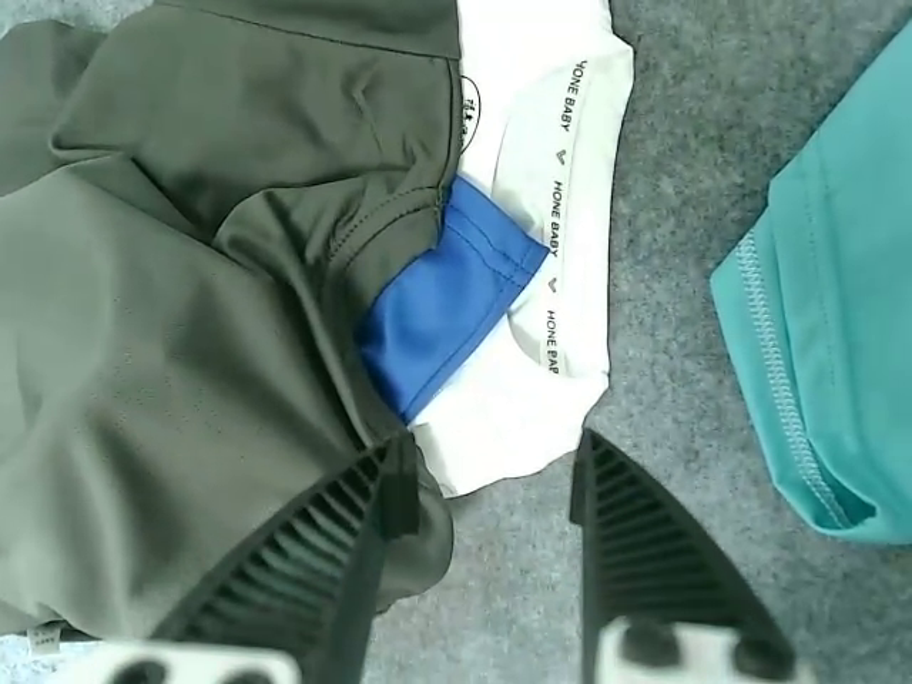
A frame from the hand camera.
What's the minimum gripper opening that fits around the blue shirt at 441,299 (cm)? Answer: Just about 4.2cm.
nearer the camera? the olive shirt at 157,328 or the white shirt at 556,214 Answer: The olive shirt, I think.
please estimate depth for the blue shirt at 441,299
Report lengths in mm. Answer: The depth is 244mm.
